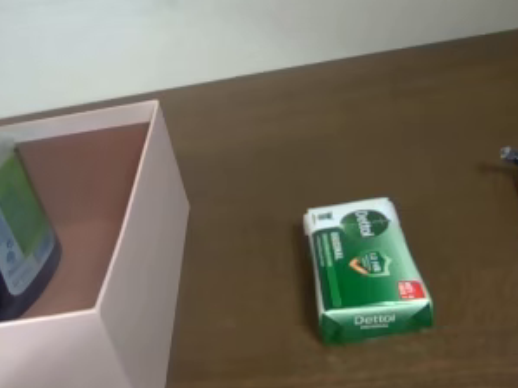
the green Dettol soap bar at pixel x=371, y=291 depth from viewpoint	289 mm
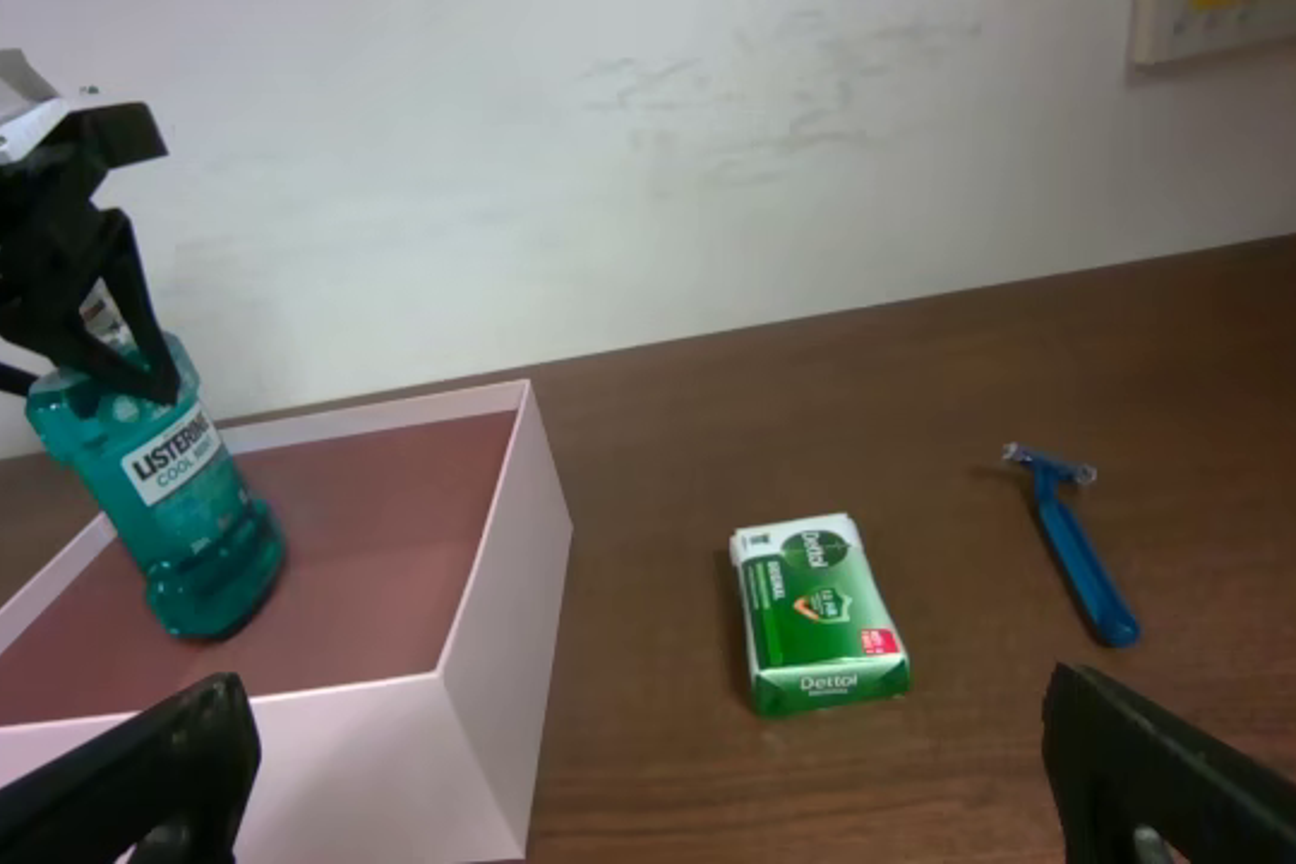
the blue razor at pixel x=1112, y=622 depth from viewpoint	293 mm
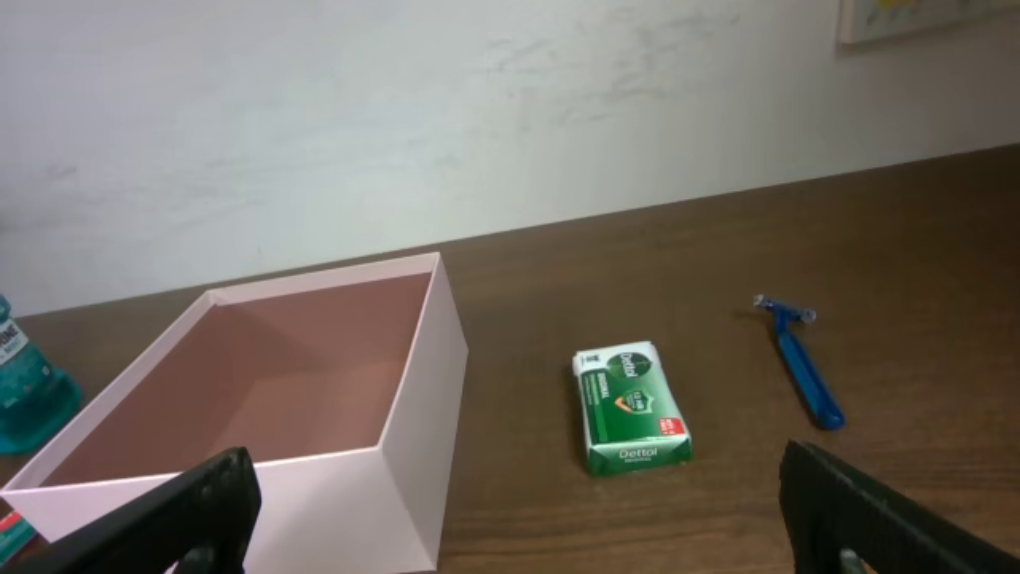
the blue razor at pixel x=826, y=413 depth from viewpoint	293 mm
